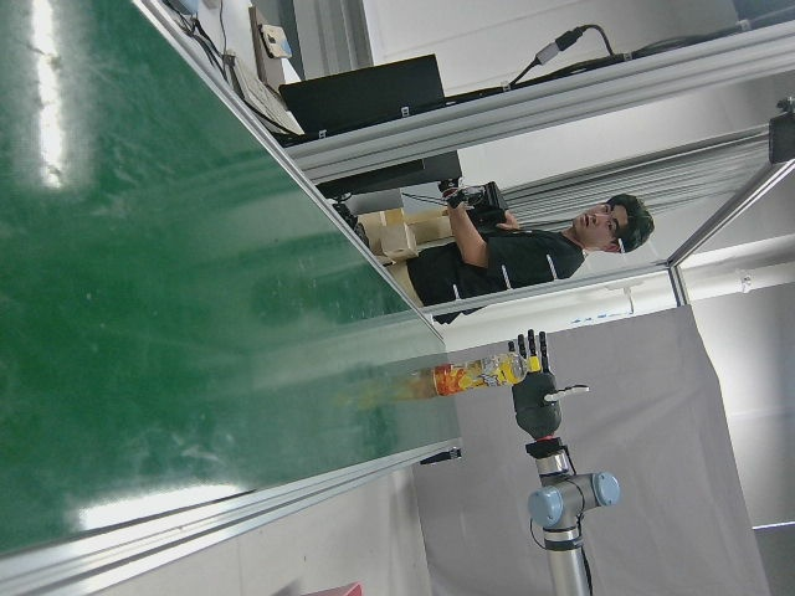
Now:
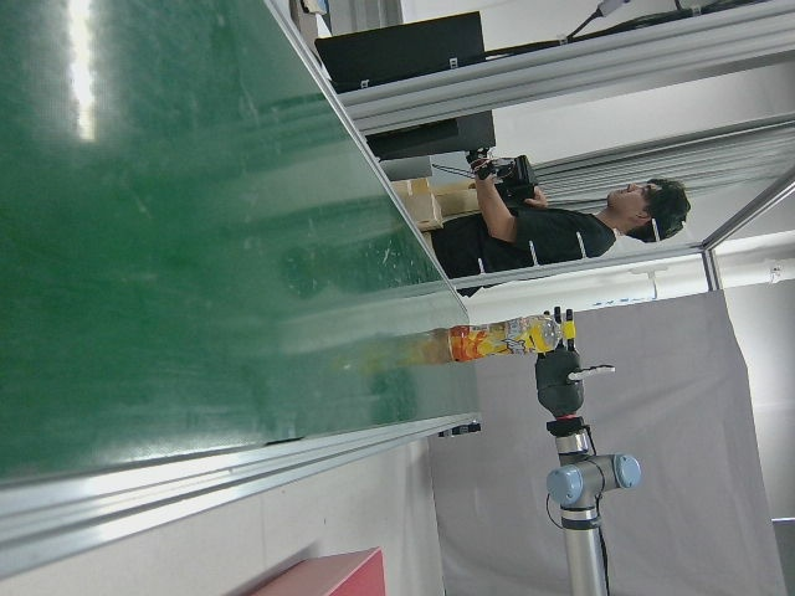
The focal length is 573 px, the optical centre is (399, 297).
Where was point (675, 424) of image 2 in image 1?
[652, 438]
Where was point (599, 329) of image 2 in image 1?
[573, 349]
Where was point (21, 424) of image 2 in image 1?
out of view
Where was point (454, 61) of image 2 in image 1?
[405, 110]
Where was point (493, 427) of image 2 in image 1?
[476, 451]
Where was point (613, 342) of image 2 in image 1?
[587, 360]
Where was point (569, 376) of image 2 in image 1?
[545, 398]
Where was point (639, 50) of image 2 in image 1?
[576, 94]
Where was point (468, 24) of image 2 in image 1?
[426, 66]
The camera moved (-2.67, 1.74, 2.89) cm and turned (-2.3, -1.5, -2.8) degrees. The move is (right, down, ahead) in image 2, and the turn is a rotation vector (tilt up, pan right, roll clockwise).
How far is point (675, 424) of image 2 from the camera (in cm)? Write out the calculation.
In image 1: (652, 438)
Lens distortion: small
Without the rotation = (652, 438) rotated by (2.3, 1.5, 2.8) degrees = (661, 428)
Disparity in x = 661 - 675 = -14 px
Pixels from centre = 661 - 399 = 262 px
Depth = (focal length × move right - pixels from centre × move ahead) / disparity = (573 × (-2.67) - 262 × 2.89) / (-14) = (-1529.91 - 757.18) / (-14) = -2287.09 / (-14) = 163.4 cm
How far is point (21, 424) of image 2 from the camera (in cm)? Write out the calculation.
In image 1: out of view, so can't triangulate
Depth ≈ 12.8 cm
